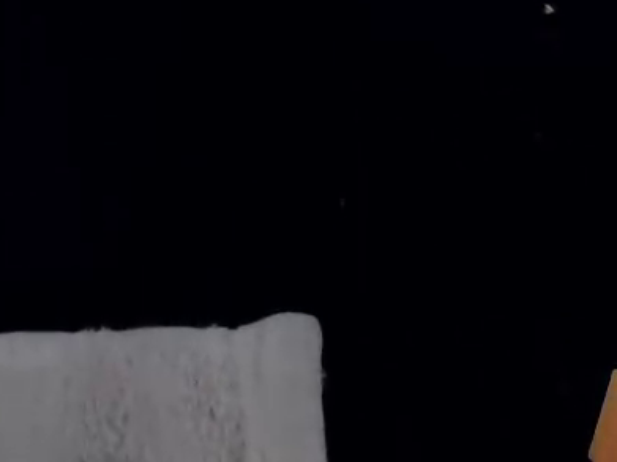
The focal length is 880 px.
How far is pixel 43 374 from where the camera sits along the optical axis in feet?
0.616

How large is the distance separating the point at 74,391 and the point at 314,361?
5.5 cm

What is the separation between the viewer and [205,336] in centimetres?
18.0

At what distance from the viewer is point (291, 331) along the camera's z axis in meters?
0.174

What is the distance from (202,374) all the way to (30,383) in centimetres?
4.3

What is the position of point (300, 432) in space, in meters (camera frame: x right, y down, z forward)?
(-0.001, 0.039, 0.166)

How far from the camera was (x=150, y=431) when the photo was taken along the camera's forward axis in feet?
0.576

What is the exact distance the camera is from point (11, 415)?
0.186 m

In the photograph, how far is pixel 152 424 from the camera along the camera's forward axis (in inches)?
6.92

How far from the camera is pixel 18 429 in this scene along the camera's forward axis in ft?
0.603

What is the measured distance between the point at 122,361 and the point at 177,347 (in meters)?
0.013

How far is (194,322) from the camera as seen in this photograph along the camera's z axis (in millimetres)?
183

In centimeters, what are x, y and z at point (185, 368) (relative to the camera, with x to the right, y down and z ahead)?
(-2.5, 2.8, 17.9)

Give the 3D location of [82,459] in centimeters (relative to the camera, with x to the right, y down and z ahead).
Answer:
(-4.8, 4.9, 17.7)

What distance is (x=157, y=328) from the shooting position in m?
0.184

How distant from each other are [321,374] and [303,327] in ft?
0.034
